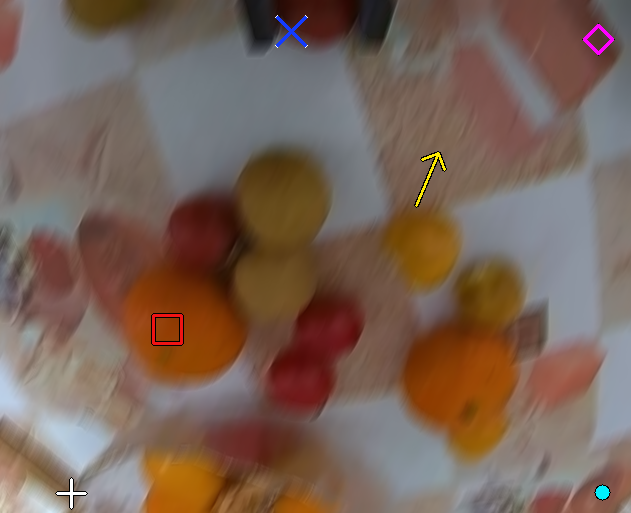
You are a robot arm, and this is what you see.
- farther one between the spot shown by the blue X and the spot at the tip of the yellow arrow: The spot at the tip of the yellow arrow
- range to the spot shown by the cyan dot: 19.4 cm
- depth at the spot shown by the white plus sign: 22.5 cm
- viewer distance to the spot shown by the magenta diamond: 11.3 cm
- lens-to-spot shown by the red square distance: 13.5 cm
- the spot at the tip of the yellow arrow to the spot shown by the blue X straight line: 5.5 cm
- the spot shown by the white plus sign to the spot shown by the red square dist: 17.7 cm
